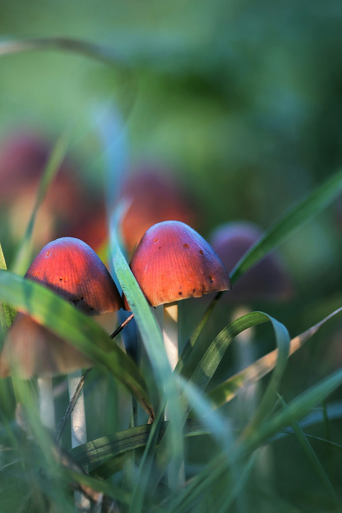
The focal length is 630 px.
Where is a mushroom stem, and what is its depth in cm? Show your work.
Pixel: (173, 361)
Opposite edges: (170, 302), (176, 489)
Apparent span = sqrt((176 - 170)^2 + (489 - 302)^2) = 187 px
Real span ≈ 4.4 cm
Distance = focal length * real span / apparent span = 630 * 4.4 / 187 = 14.8 cm
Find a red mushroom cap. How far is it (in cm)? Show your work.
Pixel: (176, 264)
Opposite edges: (133, 254), (228, 278)
Apparent span = sqrt((228 - 133)^2 + (278 - 254)^2) = 98 px
Real span ≈ 2.1 cm
Distance = focal length * real span / apparent span = 630 * 2.1 / 98 = 13.5 cm
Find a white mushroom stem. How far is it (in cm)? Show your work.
Pixel: (78, 431)
Opposite edges: (76, 370), (82, 510)
Apparent span = sqrt((82 - 76)^2 + (510 - 370)^2) = 140 px
Real span ≈ 3.1 cm
Distance = focal length * real span / apparent span = 630 * 3.1 / 140 = 13.9 cm
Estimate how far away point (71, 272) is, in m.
0.132
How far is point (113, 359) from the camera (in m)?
0.115
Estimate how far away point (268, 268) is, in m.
0.218
